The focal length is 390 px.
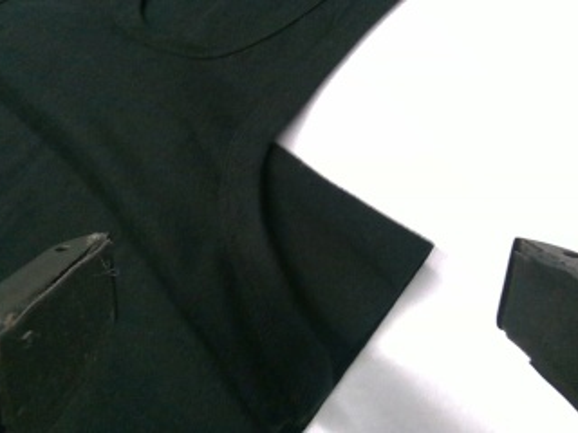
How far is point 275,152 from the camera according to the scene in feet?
0.566

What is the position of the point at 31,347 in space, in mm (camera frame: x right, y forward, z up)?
(-39, 57, -20)

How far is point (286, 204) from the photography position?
0.162 m

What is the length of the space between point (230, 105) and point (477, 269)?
0.434 ft

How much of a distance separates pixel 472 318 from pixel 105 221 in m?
0.156

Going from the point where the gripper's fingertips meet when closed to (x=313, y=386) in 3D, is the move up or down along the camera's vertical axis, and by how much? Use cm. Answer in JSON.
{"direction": "down", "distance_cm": 5.2}

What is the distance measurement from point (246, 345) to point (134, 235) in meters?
0.071

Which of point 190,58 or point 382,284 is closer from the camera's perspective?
point 382,284

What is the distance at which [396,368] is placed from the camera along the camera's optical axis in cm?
13.4

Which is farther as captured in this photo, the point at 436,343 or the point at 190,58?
the point at 190,58

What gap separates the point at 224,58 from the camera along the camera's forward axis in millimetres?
213

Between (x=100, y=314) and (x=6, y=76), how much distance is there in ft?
0.779

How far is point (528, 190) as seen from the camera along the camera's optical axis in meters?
0.154

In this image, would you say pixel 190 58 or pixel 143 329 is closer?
pixel 143 329

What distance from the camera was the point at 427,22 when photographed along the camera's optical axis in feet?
0.662

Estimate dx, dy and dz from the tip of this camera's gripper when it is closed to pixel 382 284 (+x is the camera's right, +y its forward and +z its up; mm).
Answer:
(31, 31, -18)

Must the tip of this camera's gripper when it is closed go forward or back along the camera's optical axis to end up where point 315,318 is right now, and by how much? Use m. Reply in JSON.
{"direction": "forward", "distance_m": 0.031}

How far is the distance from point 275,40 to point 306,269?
0.431 feet

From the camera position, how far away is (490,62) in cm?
18.4

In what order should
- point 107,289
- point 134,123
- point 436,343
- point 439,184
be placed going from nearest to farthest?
point 107,289
point 436,343
point 439,184
point 134,123

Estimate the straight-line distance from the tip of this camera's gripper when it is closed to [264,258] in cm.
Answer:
4.2

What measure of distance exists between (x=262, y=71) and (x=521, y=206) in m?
0.133

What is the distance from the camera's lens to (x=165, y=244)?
16.2 centimetres

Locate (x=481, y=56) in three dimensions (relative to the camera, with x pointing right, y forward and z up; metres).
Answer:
(0.089, 0.186, 0.074)

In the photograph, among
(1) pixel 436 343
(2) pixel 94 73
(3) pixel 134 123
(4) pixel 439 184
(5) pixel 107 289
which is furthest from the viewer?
(2) pixel 94 73

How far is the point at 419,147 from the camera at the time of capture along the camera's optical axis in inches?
6.70

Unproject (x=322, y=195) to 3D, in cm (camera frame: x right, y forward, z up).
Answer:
(1.3, 16.0, 0.8)
